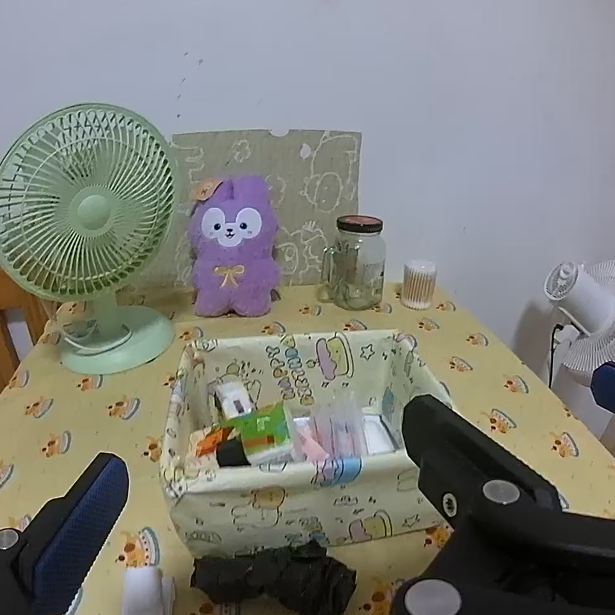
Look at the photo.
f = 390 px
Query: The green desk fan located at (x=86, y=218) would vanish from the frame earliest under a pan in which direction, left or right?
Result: Right.
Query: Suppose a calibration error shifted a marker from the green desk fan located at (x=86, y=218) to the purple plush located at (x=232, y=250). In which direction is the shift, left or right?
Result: Right.
